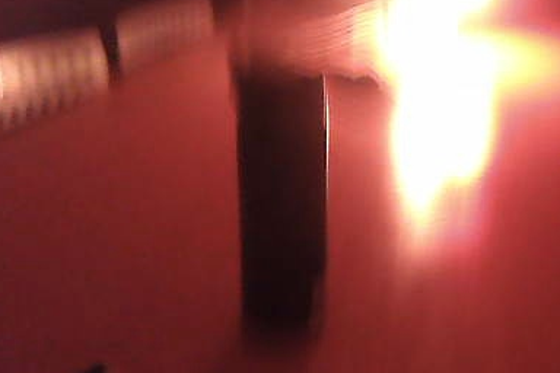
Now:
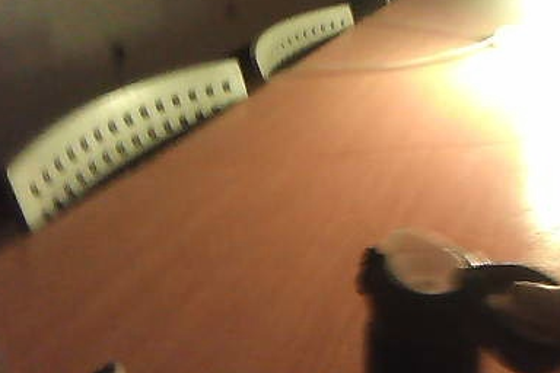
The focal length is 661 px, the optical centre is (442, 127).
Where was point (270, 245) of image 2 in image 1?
[147, 161]
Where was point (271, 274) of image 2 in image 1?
[151, 177]
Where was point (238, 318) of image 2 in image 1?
[123, 202]
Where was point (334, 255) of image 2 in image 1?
[208, 163]
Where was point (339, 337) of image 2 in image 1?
[216, 205]
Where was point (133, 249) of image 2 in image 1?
[14, 171]
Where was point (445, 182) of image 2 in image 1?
hidden
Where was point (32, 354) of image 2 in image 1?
out of view
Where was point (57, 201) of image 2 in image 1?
out of view
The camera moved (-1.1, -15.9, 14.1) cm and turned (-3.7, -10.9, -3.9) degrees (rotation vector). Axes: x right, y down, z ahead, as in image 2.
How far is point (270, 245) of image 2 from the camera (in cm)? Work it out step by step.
In image 1: (147, 161)
Lens distortion: small
Without the rotation = (147, 161) rotated by (3.7, 10.9, 3.9) degrees = (287, 103)
Shift in y = 103 − 245 = -142 px
Pixels from centre = 103 − 127 = -24 px
Depth = (focal length × move down − pixels from centre × move ahead) ÷ shift = (661 × (-15.9) − (-24) × 14.1) ÷ (-142) = (-10509.9 − (-338.4)) ÷ (-142) = -10171.5 ÷ (-142) = 71.6 cm
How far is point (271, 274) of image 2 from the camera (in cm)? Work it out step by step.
In image 1: (151, 177)
Lens distortion: small
Without the rotation = (151, 177) rotated by (3.7, 10.9, 3.9) degrees = (290, 118)
Shift in y = 118 − 274 = -156 px
Pixels from centre = 118 − 127 = -9 px
Depth = (focal length × move down − pixels from centre × move ahead) ÷ shift = (661 × (-15.9) − (-9) × 14.1) ÷ (-156) = (-10509.9 − (-126.9)) ÷ (-156) = -10383 ÷ (-156) = 66.6 cm
